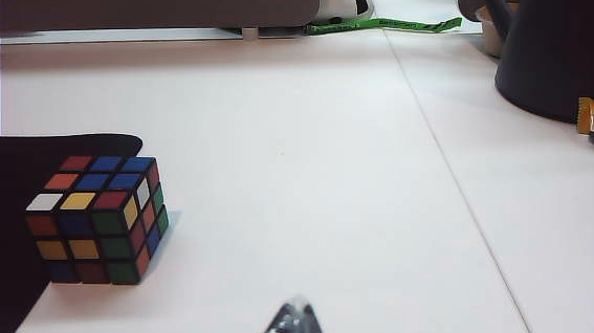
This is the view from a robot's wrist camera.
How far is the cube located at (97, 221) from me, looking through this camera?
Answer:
27.4 centimeters.
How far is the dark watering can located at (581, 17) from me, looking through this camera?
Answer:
44.8 centimeters.
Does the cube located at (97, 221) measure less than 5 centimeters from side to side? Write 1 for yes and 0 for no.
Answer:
0
